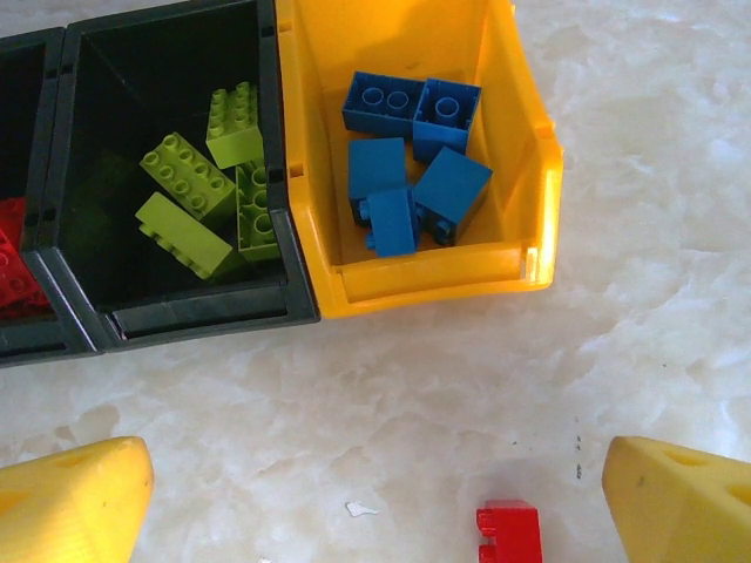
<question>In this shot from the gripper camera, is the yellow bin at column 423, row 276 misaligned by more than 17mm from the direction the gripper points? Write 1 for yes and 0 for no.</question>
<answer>1</answer>
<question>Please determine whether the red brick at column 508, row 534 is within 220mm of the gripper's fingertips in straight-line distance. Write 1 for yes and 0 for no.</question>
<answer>1</answer>
